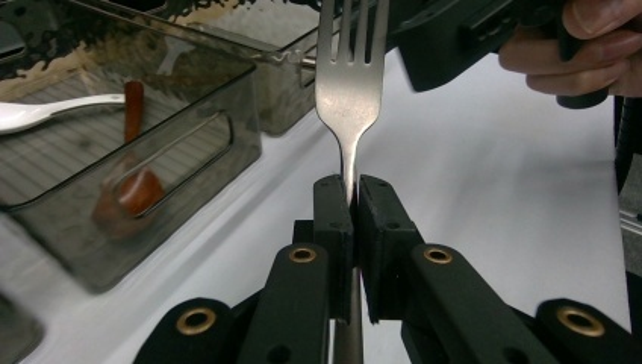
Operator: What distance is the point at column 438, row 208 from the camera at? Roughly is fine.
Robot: I'd say 9 inches.
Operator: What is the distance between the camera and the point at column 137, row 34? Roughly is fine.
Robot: Somewhere near 11 inches.
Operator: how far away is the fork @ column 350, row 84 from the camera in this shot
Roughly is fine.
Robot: Roughly 5 inches from the viewpoint.
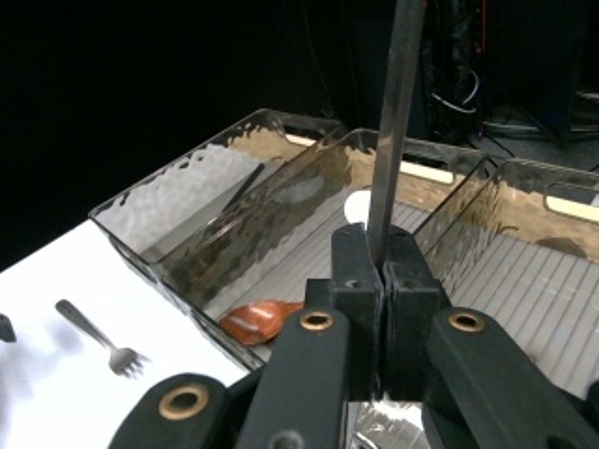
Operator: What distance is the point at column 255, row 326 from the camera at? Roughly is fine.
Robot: I'd say 14 inches.
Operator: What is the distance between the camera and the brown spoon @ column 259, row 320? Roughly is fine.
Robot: Somewhere near 14 inches.
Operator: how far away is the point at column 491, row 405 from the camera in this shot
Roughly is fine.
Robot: Roughly 2 inches from the viewpoint.
